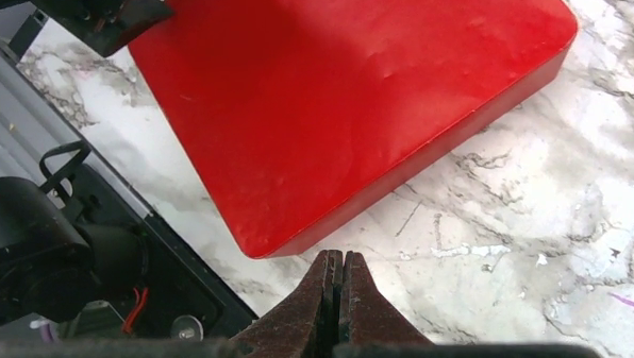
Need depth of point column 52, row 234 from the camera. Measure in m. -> 0.301 m
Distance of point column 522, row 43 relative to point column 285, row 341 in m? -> 0.245 m
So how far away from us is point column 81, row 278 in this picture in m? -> 0.318 m
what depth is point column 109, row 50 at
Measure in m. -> 0.283 m
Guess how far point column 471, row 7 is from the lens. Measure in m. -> 0.273 m
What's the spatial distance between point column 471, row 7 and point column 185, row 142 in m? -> 0.206 m
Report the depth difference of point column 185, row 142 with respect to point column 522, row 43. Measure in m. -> 0.069 m
